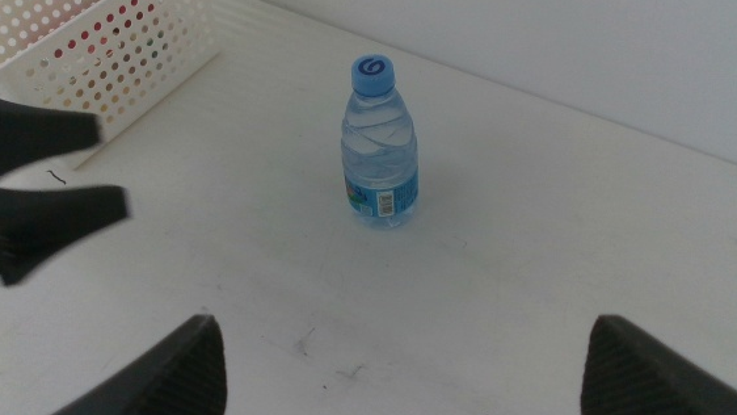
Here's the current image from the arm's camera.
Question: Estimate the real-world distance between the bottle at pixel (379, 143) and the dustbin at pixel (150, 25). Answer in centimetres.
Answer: 30.7 centimetres

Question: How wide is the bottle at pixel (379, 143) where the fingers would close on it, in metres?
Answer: 0.060 metres

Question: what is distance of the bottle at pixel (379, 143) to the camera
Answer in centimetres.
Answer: 45.8 centimetres

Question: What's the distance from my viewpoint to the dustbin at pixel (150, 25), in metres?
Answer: 0.607 metres

